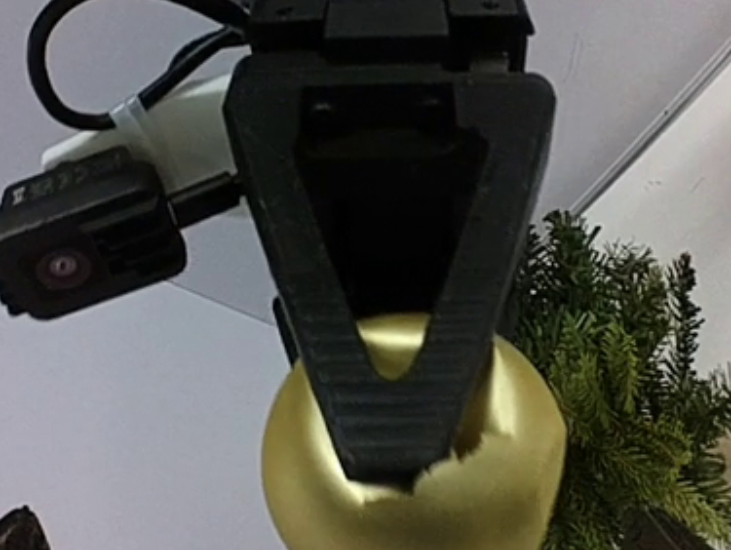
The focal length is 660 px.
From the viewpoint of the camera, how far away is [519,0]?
13.3cm

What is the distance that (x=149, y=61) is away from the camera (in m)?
0.626

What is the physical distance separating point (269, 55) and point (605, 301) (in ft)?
0.804

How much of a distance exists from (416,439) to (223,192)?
9.2 cm

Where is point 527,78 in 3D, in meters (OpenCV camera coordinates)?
(0.032, -0.038, 0.124)

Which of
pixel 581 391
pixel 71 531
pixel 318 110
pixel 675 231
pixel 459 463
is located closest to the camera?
pixel 459 463

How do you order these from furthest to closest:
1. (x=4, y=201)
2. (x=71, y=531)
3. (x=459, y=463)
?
(x=71, y=531) > (x=4, y=201) > (x=459, y=463)

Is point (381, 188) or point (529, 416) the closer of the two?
point (529, 416)

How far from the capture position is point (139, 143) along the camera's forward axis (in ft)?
0.529

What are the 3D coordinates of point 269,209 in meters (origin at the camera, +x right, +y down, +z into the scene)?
(-0.017, -0.012, 0.118)

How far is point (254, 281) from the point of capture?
837 millimetres

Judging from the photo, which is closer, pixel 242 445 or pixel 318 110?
pixel 318 110

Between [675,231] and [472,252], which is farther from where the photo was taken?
[675,231]

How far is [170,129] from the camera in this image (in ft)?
0.529

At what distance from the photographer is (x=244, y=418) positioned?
754mm

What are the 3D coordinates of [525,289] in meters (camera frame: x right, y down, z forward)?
(0.085, 0.008, 0.349)

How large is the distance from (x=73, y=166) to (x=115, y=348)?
58.9cm

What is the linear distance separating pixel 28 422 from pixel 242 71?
560mm

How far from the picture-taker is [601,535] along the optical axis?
0.282 meters

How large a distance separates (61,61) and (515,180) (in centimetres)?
63.3

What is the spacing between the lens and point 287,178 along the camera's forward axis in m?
0.120

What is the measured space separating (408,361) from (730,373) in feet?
1.767

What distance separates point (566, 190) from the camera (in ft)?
2.581
